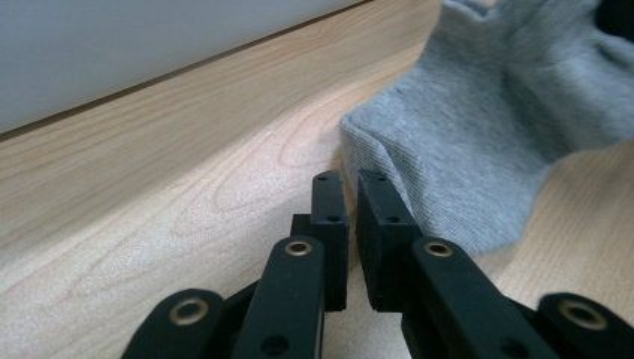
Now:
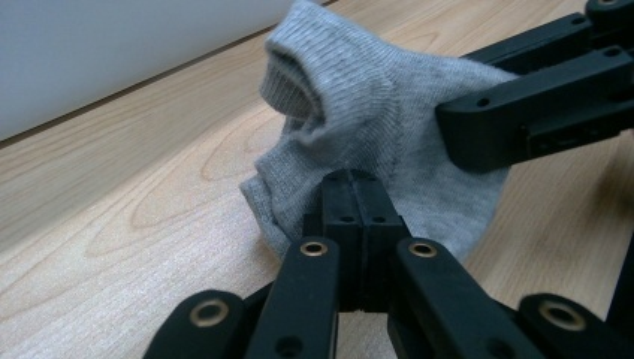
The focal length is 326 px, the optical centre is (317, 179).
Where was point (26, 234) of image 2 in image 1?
[112, 205]
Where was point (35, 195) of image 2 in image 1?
[116, 165]
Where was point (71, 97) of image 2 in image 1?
[149, 67]
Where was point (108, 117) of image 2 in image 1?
[181, 90]
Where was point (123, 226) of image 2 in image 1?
[207, 206]
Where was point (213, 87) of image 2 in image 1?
[283, 69]
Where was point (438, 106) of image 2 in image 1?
moved
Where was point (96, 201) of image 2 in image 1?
[177, 177]
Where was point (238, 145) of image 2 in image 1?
[313, 133]
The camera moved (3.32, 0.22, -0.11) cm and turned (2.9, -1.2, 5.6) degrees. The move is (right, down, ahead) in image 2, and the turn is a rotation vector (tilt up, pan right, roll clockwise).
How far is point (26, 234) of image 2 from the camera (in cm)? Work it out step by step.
Same point in image 1: (112, 205)
Lens distortion: small
With the camera's turn undone = (112, 205) rotated by (-2.9, 1.2, -5.6) degrees = (124, 241)
Disparity in x = 124 - 26 = 98 px
Pixels from centre = 124 - 317 = -193 px
Depth = (focal length * move right - pixels from centre * move ahead) / disparity = (326 * 3.32 - (-193) * (-0.11)) / 98 = (1082.32 - 21.23) / 98 = 1061.09 / 98 = 10.8 cm
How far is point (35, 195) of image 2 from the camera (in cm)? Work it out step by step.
Same point in image 1: (116, 165)
Lens distortion: small
With the camera's turn undone = (116, 165) rotated by (-2.9, 1.2, -5.6) degrees = (126, 201)
Disparity in x = 126 - 35 = 91 px
Pixels from centre = 126 - 317 = -191 px
Depth = (focal length * move right - pixels from centre * move ahead) / disparity = (326 * 3.32 - (-191) * (-0.11)) / 91 = (1082.32 - 21.01) / 91 = 1061.31 / 91 = 11.7 cm
